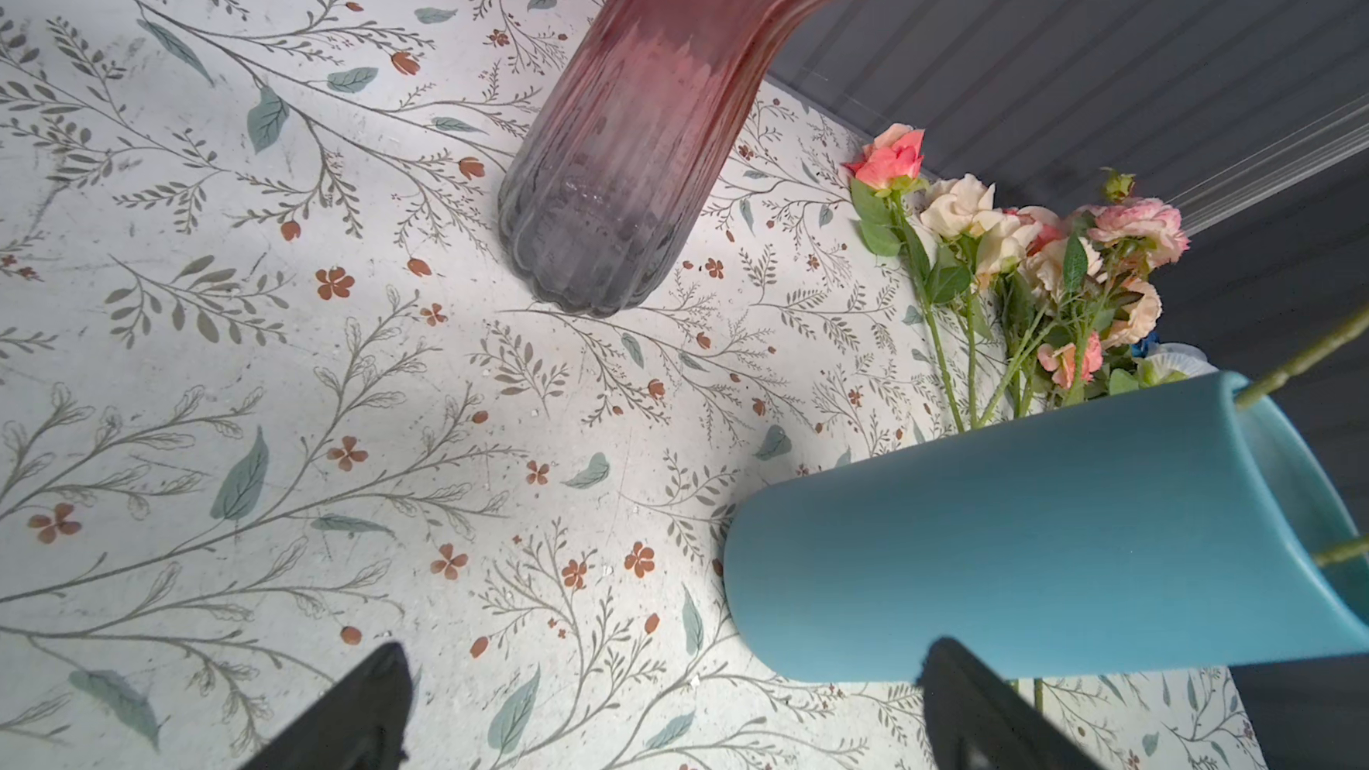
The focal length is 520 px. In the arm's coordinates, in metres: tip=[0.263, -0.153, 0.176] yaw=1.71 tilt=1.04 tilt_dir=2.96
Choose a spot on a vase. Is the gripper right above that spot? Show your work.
Vase: pixel (1096, 537)
Where the gripper would land: (484, 667)
Gap right in the picture ≈ 0.126 m
Gap up in the picture ≈ 0.030 m
Picture right, in the arm's axes = (cos(yaw), sin(yaw)) = (cos(1.71), sin(1.71)) = (-0.139, 0.990)
Picture up, in the arm's axes = (-sin(yaw), cos(yaw)) = (-0.990, -0.139)
Move = gap right × picture right + gap up × picture up = 0.126 × (-0.139, 0.990) + 0.030 × (-0.990, -0.139) = (-0.047, 0.121) m
New position = tip + move = (0.263, -0.153) + (-0.047, 0.121) = (0.216, -0.032) m
Distance to move = √((-0.047)² + 0.121²) = 0.130 m
Lined up (within 0.02 m)? 0.130 ≥ 0.02, so no
